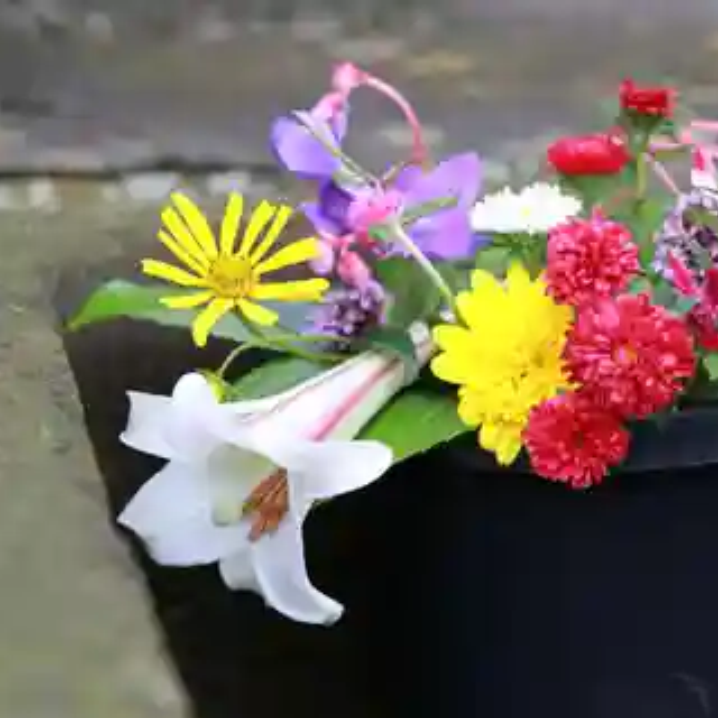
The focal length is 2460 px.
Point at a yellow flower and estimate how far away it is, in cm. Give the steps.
Location: (503, 355)
Opposite edges: (499, 461), (514, 265)
Size in the image = √((514 − 499)² + (461 − 265)²) = 197 px
Actual size ≈ 8.7 cm
Depth = focal length × actual size / size in the image = 2460 × 8.7 / 197 = 108.6 cm
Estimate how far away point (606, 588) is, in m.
1.161
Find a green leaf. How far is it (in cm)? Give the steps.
Location: (146, 310)
Opposite edges: (86, 301), (254, 337)
Size in the image = √((254 − 86)² + (337 − 301)²) = 172 px
Actual size ≈ 8.2 cm
Depth = focal length × actual size / size in the image = 2460 × 8.2 / 172 = 117.3 cm
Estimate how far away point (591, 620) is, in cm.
116.9
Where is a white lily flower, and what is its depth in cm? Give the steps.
Location: (259, 474)
Opposite edges: (146, 546), (429, 353)
Size in the image = √((429 − 146)² + (546 − 353)²) = 343 px
Actual size ≈ 14.9 cm
Depth = focal length × actual size / size in the image = 2460 × 14.9 / 343 = 106.9 cm
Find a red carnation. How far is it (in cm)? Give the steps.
Location: (629, 355)
Opposite edges: (573, 326), (683, 380)
Size in the image = √((683 − 573)² + (380 − 326)²) = 123 px
Actual size ≈ 5.4 cm
Depth = focal length × actual size / size in the image = 2460 × 5.4 / 123 = 108.0 cm
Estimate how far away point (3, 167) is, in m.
1.411
